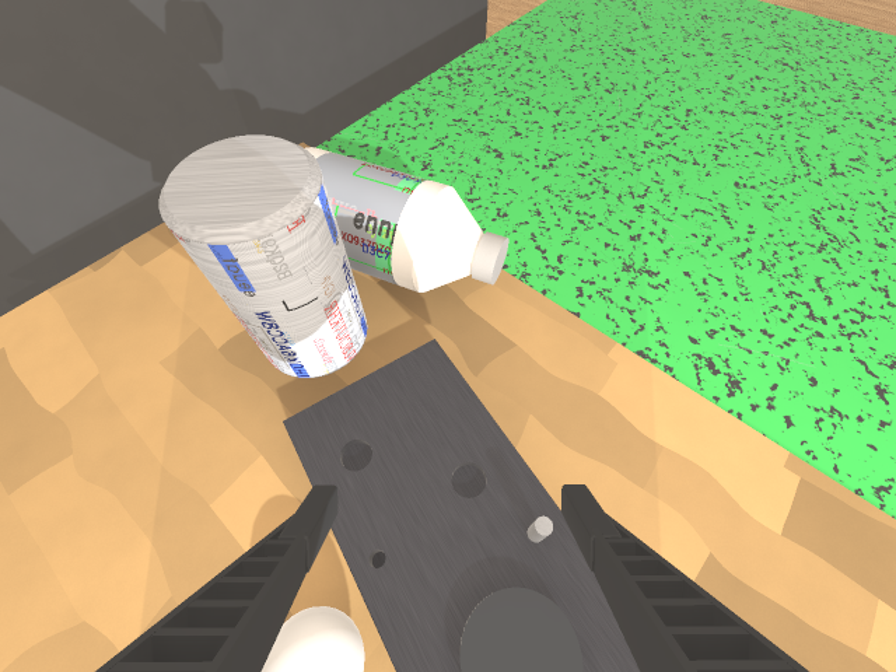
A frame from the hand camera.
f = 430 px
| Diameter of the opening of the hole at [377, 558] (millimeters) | 8 |
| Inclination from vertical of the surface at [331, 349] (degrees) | 0 |
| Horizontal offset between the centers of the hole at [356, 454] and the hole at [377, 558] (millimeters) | 50 |
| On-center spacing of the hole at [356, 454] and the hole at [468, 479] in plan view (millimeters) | 59 |
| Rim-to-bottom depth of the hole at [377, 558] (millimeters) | 9 |
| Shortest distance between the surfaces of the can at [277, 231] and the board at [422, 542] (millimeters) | 19 |
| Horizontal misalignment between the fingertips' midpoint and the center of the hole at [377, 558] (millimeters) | 36 |
